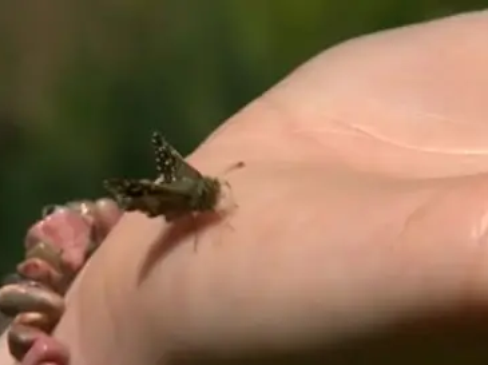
What's the camera's distance to the butterfly wing at pixel 147,197? Reply in plain English.
=> 24.3 cm from the camera.
camera to the grizzled skipper butterfly distance pls
Reply in plain English.
=> Somewhere near 24.3 cm.
